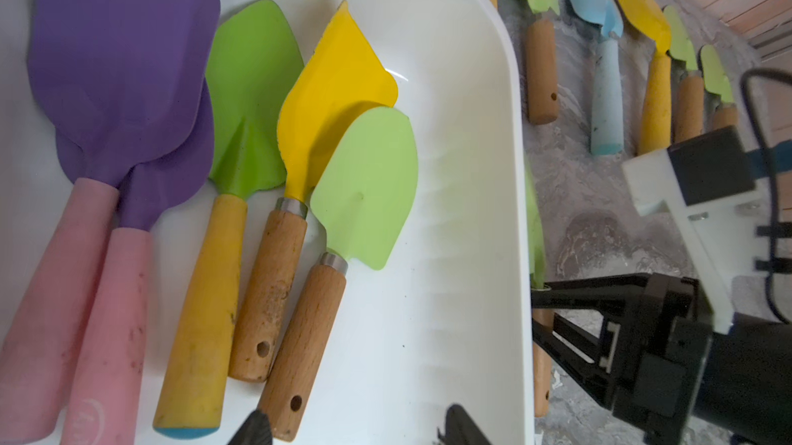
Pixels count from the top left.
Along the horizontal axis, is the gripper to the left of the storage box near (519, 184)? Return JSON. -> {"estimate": true}
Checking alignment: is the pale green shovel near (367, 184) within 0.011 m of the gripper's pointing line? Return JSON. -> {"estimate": false}
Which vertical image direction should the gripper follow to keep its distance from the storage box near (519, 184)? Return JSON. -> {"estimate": "down"}
